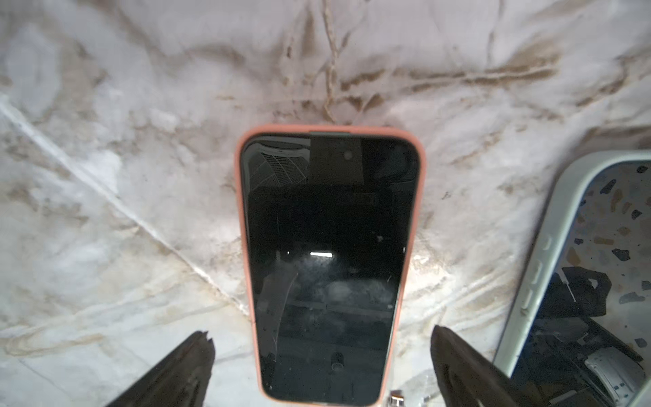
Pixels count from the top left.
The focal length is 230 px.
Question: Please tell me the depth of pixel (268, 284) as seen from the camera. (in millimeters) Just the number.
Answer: 107

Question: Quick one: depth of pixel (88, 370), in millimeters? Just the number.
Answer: 150

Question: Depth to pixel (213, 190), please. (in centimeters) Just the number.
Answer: 10.4

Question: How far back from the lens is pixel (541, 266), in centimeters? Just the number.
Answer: 10.0

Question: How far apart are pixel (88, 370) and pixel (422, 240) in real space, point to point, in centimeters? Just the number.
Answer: 22.3

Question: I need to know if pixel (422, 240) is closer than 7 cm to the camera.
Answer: no

